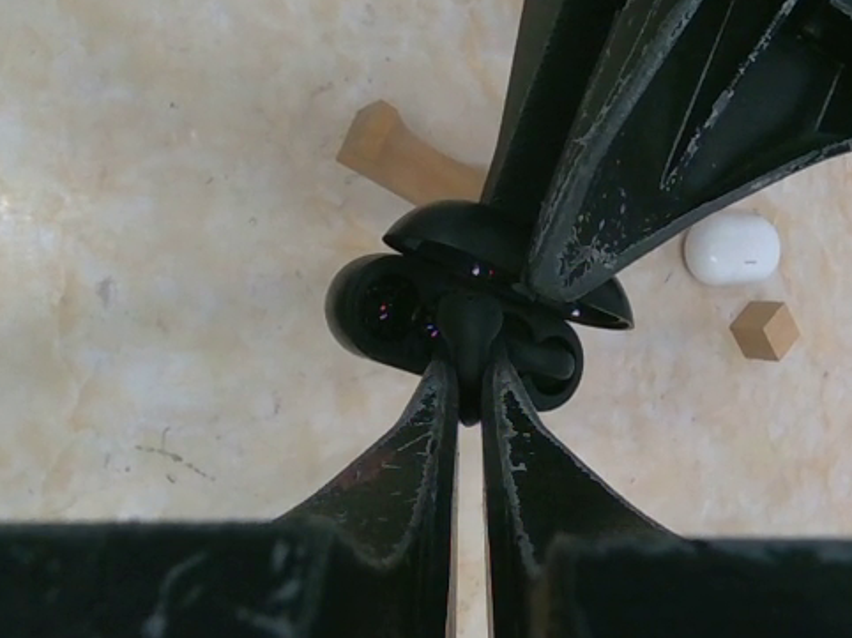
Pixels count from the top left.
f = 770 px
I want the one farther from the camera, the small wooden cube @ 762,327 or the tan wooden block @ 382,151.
small wooden cube
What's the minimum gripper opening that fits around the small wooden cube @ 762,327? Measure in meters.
0.033
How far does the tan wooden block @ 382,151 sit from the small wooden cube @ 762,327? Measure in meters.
0.248
